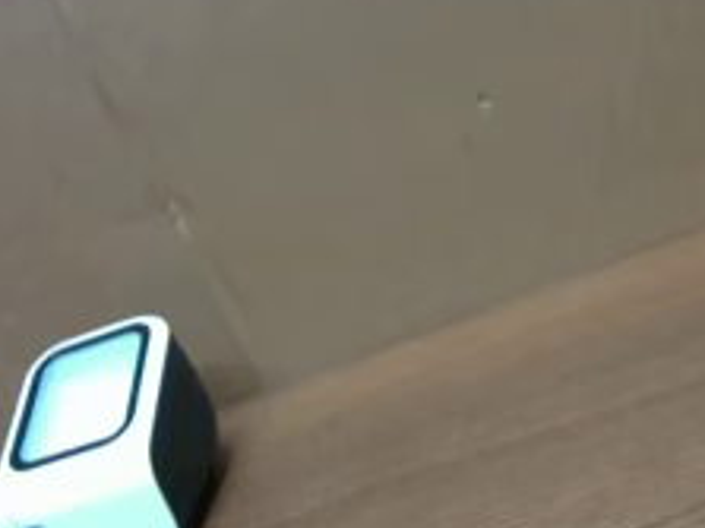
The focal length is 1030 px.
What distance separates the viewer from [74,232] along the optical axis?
65.0 cm

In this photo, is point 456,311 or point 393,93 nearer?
point 393,93

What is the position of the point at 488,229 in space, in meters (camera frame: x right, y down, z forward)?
(0.084, -0.021, 0.626)

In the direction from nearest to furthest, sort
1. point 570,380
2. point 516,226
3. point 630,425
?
point 630,425, point 570,380, point 516,226

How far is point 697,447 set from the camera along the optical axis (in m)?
0.418

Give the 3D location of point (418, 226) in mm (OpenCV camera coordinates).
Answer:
(43, -22, 630)

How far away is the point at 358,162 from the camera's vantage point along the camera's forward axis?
620 mm

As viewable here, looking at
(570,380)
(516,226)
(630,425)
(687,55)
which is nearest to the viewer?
(630,425)

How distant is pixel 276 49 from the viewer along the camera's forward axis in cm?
60.2

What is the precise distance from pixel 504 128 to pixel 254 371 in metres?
0.221

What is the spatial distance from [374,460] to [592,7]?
27.8 cm

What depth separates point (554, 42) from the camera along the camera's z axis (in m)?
0.585

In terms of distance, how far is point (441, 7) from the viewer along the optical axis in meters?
0.585

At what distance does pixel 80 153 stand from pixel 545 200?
269mm

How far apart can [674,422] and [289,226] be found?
11.05 inches

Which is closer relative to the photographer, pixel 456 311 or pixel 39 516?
pixel 39 516

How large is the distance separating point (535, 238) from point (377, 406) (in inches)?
5.64

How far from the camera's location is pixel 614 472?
428mm

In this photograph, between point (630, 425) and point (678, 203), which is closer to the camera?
point (630, 425)

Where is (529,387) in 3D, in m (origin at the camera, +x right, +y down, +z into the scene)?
(0.094, 0.065, 0.531)

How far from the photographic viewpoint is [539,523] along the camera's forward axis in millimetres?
421

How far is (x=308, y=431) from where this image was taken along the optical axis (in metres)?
0.594

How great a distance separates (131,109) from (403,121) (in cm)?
15.2
